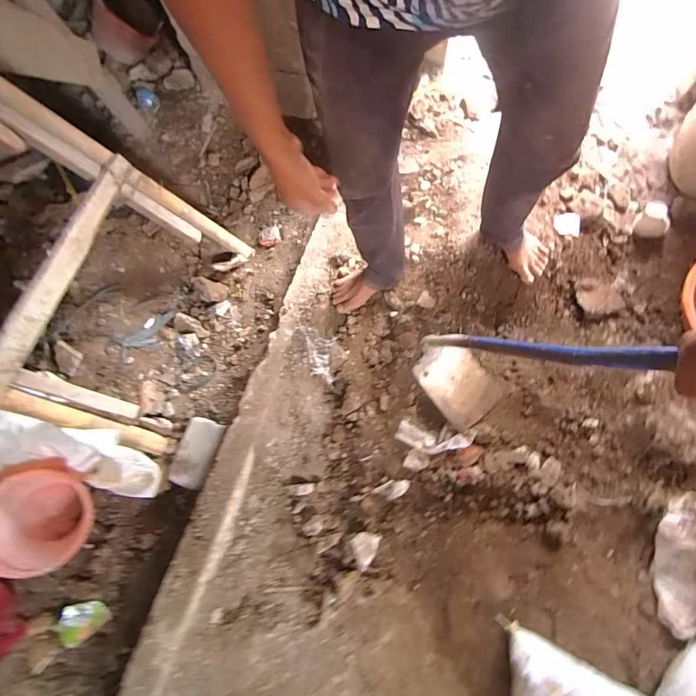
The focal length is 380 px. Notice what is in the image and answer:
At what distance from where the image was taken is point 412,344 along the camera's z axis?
3.451 feet

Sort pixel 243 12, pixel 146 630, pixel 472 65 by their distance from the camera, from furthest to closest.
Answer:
pixel 472 65, pixel 146 630, pixel 243 12

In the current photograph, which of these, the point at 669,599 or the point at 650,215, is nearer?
the point at 669,599

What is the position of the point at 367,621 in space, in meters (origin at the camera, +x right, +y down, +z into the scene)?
(0.046, 0.661, 0.919)

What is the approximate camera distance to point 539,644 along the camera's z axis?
83.0 centimetres

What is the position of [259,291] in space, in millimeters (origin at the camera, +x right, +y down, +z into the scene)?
(-283, -180, 1210)

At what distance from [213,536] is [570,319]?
1119 mm

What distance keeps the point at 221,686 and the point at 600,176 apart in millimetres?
1723

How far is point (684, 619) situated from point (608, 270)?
2.873 ft

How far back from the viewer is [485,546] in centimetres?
94.9

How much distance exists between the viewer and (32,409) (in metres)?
0.84

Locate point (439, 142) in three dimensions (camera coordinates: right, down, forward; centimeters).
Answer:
(28.9, -65.0, 120.2)

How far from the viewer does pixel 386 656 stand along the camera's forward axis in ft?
2.92

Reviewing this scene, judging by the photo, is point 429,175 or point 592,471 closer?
point 592,471

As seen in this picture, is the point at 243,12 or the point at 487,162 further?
the point at 487,162

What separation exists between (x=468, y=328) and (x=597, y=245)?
469 millimetres

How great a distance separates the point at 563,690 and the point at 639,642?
0.846 ft

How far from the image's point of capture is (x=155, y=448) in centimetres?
105.8

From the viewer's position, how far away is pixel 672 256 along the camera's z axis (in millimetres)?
1136

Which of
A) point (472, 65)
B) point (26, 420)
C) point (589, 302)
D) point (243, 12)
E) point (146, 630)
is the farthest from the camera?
point (472, 65)

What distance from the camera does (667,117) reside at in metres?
1.21

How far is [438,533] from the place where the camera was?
96.0cm

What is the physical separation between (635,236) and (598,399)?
1.707 feet
